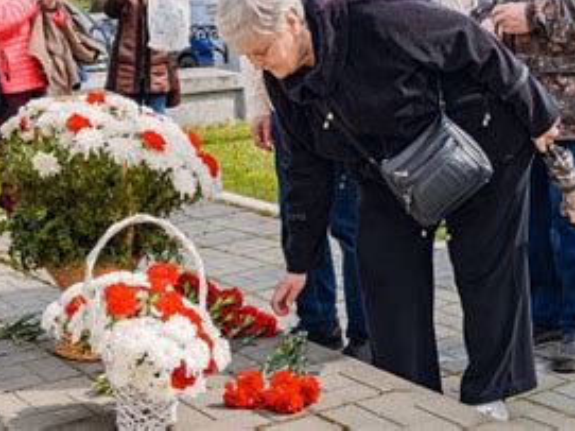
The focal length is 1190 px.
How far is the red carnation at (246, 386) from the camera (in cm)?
341.8
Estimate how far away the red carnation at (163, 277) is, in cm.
328.6
